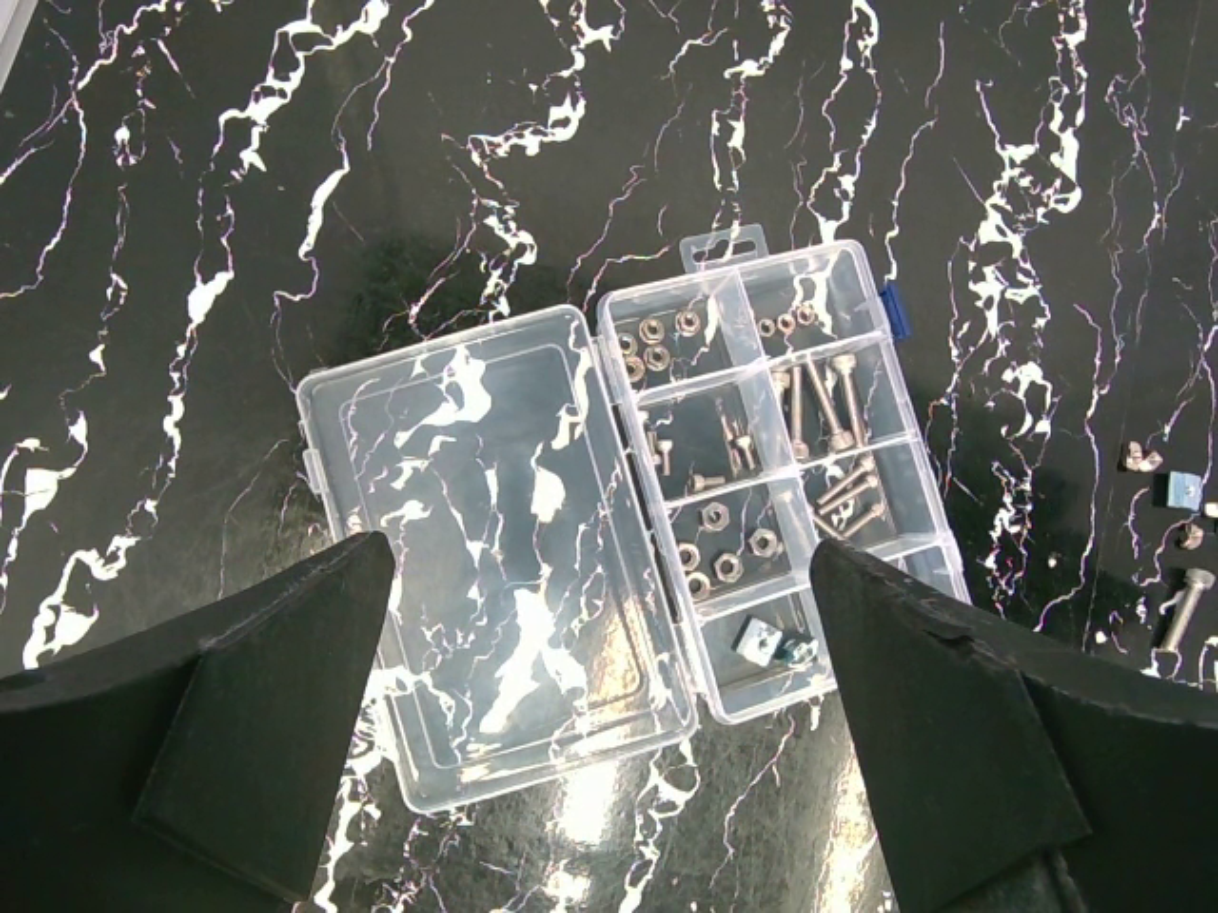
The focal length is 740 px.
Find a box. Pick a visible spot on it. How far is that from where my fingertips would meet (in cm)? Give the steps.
Where the fingertips would meet: pixel (602, 560), depth ~ 14.9 cm
Box: pixel (590, 514), depth ~ 35.8 cm
Forward = object depth - fingertip depth = 35.8 - 14.9 = 20.9 cm
Right of the fingertips ~ -0.8 cm
Down from the fingertips ~ 0.5 cm
Straight-line distance = sqrt(forward**2 + right**2 + down**2) = sqrt(20.9**2 + (-0.8)**2 + 0.5**2) = 20.9 cm
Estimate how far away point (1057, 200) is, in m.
0.42
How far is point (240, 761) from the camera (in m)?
0.09
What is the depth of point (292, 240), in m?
0.35
